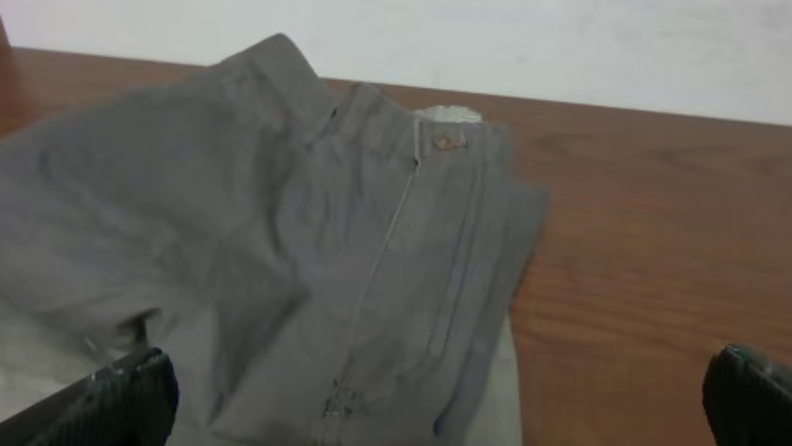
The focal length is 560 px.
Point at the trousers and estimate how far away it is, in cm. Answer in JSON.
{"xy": [237, 218], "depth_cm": 31.5}
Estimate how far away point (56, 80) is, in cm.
57.4
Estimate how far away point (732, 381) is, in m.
0.086
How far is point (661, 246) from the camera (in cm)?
41.2
